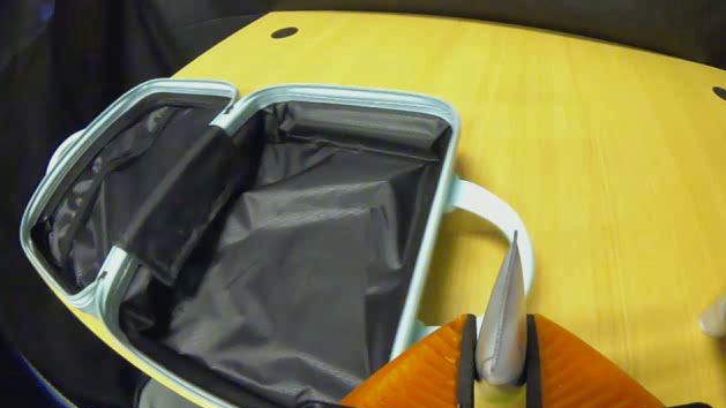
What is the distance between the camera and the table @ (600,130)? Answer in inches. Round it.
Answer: Looking through the camera, the table @ (600,130) is about 14 in away.
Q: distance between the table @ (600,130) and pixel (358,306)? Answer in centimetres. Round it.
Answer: The real-world distance between the table @ (600,130) and pixel (358,306) is approximately 35 cm.
